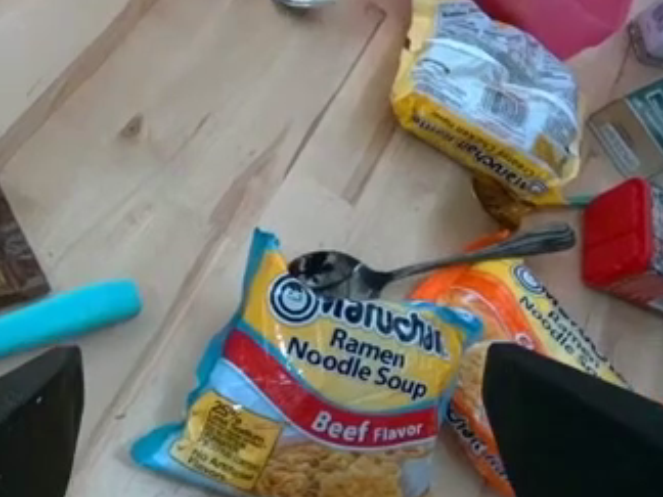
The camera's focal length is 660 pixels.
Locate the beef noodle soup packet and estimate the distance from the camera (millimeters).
column 334, row 383, 279mm

